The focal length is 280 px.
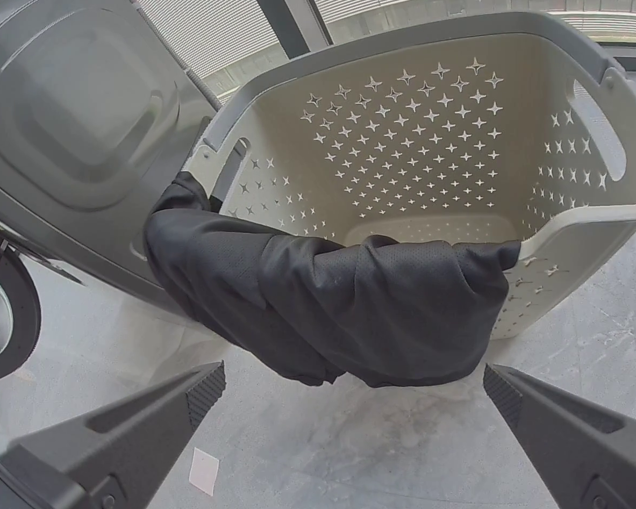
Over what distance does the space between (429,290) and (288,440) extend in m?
0.43

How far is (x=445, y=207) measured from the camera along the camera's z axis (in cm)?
46.1

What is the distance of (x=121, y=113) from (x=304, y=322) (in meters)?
0.40

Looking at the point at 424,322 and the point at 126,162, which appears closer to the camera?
the point at 424,322

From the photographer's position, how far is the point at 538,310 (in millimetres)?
219

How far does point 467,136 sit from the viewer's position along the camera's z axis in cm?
31.4

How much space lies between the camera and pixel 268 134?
34.8 cm

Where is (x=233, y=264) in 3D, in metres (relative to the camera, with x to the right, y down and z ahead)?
(-0.056, 0.007, 0.182)

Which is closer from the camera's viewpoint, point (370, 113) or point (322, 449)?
point (370, 113)

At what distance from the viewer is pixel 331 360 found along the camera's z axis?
0.879ft

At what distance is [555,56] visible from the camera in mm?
160

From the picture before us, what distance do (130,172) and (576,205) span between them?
55.3cm

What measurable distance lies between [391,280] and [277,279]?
0.243 ft

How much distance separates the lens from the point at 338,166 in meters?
0.42

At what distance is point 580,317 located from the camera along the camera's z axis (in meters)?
0.31

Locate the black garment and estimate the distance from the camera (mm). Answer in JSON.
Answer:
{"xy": [336, 305], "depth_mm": 173}

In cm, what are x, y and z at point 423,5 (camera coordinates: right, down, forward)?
(27.2, -66.7, 54.2)
